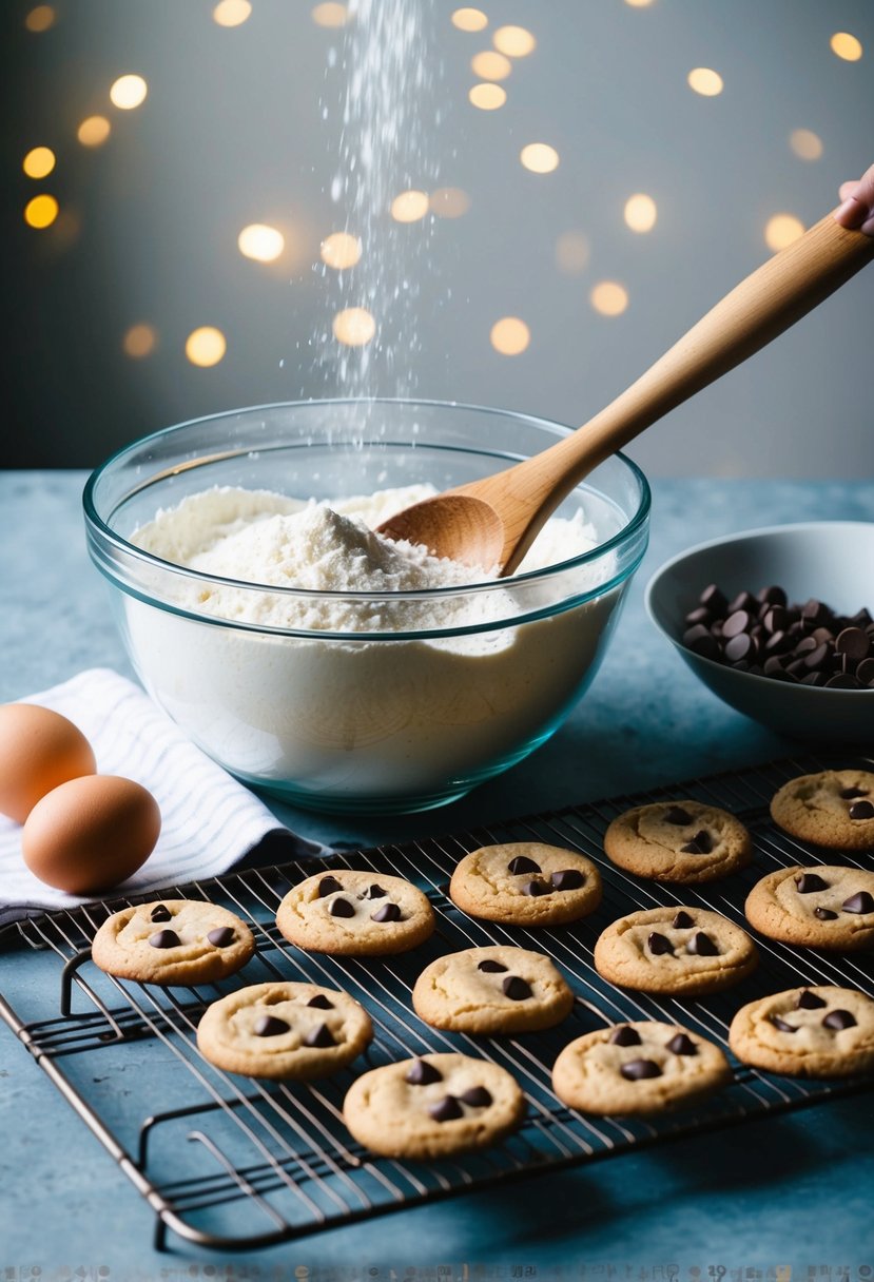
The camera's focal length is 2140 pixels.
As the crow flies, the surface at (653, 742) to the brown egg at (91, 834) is 28.7 centimetres.
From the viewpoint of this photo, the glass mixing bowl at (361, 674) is 84.8 centimetres away.
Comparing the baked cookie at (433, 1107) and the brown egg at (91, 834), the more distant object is the brown egg.
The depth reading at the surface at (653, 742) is 100.0 centimetres.
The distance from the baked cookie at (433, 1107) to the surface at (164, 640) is 25.8 centimetres.
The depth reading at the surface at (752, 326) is 89.9 centimetres.
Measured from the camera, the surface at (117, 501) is 97.0 centimetres away.
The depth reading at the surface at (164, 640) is 87.8 centimetres.
